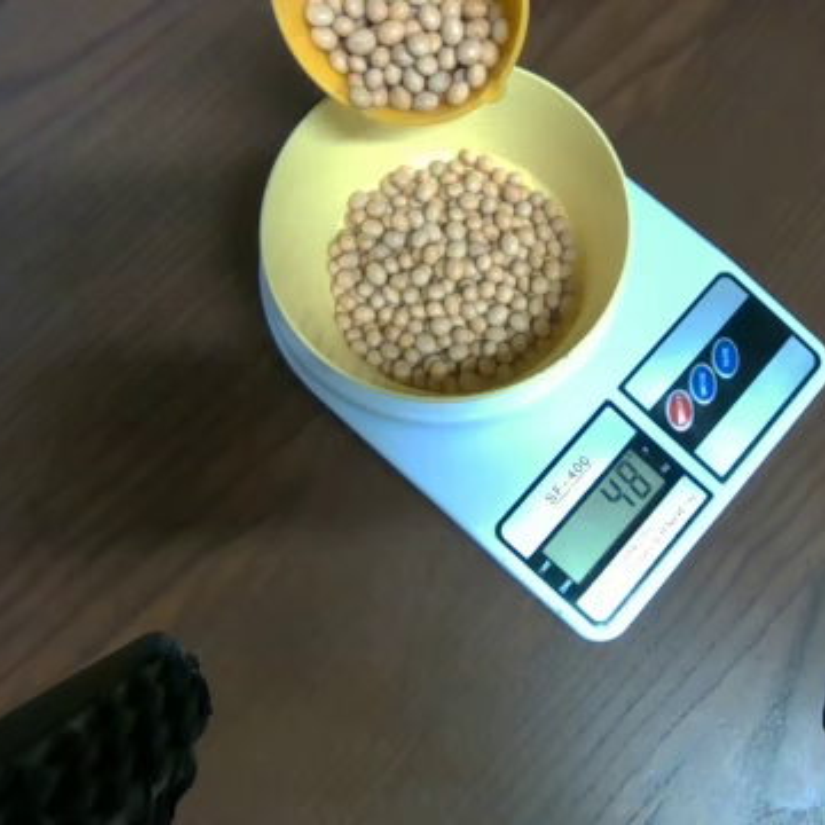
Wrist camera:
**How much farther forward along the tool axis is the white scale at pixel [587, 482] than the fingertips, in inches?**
~6.8 in

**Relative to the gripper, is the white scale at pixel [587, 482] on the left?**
Nope

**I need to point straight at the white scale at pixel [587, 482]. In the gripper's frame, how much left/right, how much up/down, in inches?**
1.0 in right, then 3.0 in down

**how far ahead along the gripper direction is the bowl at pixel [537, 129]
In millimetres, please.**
~212 mm

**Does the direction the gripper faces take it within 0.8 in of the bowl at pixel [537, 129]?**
Nope

